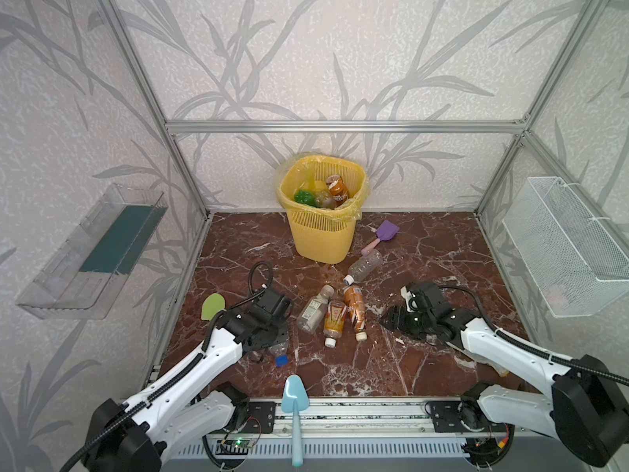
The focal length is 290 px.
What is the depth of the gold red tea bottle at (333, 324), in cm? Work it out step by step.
Edge pixels: (329, 349), (337, 299)
Actual span ≈ 14.5 cm
Span in the image = √((337 - 329)² + (349 - 299)²) = 51 px
Depth = focal length × actual span / span in the image = 290 × 14.5 / 51 = 82.5 cm
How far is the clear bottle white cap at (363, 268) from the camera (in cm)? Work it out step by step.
Edge pixels: (343, 278), (383, 257)
Actual span ≈ 16.7 cm
Span in the image = √((383 - 343)² + (278 - 257)²) = 45 px
Depth = focal length × actual span / span in the image = 290 × 16.7 / 45 = 107.6 cm
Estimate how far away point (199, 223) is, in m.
1.270
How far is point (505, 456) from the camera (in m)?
0.695
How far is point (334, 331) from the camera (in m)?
0.856
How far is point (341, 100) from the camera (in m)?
0.927
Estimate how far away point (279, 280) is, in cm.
102.9
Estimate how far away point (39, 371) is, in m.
0.573
